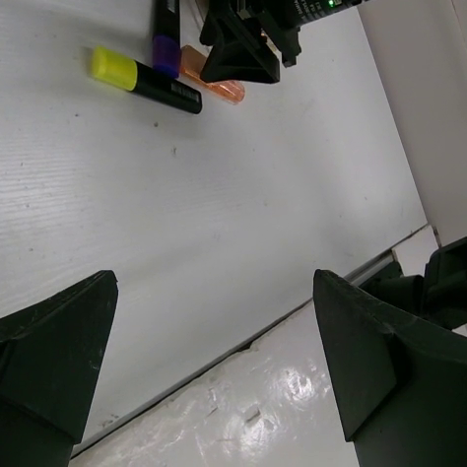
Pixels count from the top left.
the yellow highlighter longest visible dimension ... 103 millimetres
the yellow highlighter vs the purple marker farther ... the purple marker
